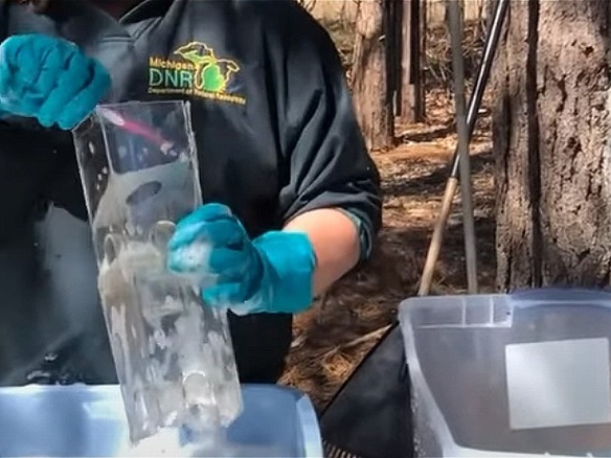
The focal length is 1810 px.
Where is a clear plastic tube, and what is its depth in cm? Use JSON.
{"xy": [136, 271], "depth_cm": 165.5}
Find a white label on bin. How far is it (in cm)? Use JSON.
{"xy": [559, 384], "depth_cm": 183.0}
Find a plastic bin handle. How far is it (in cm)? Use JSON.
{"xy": [566, 297], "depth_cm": 185.9}
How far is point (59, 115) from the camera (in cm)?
164.0
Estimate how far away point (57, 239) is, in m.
1.85
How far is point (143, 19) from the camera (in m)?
1.86
